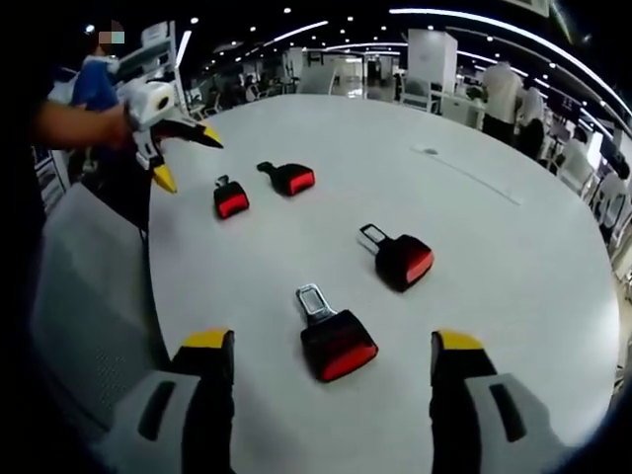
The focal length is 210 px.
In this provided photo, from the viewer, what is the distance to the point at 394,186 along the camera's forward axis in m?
0.326

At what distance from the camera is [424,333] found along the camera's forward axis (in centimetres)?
16.3

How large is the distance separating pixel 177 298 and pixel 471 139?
0.919 metres

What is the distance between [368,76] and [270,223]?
6229 millimetres

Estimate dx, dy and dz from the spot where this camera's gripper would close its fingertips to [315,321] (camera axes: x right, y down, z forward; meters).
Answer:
(-0.011, 0.007, 0.045)

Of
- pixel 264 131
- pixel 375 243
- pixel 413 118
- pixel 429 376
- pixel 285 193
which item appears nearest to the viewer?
pixel 429 376

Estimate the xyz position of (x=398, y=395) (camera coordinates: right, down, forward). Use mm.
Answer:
(61, 126, 127)

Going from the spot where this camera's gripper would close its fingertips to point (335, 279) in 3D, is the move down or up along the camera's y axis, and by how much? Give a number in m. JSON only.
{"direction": "up", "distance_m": 0.022}

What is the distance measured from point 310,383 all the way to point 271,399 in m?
0.037

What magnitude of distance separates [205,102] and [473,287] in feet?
19.061

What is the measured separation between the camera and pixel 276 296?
201 millimetres

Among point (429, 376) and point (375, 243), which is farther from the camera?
point (375, 243)

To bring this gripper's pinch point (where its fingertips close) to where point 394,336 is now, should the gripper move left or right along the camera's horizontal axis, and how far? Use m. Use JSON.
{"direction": "right", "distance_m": 0.059}

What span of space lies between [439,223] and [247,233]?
0.872 feet

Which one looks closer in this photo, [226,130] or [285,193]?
[285,193]

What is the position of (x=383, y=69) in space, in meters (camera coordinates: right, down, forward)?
(1.590, -4.587, 3.975)

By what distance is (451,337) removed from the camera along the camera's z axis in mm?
86

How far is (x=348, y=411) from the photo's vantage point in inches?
4.84

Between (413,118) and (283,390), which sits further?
(413,118)

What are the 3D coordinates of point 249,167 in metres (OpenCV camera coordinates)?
(-0.162, -0.161, 0.412)

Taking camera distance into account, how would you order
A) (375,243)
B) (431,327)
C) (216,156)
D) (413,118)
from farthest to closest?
1. (413,118)
2. (216,156)
3. (375,243)
4. (431,327)

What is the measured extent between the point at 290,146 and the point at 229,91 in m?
5.550

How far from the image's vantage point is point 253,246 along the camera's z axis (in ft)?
0.822

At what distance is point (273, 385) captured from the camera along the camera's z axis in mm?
140

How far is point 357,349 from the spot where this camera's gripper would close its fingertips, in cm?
2.9

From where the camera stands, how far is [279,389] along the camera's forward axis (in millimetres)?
138

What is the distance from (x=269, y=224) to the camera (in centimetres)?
27.6
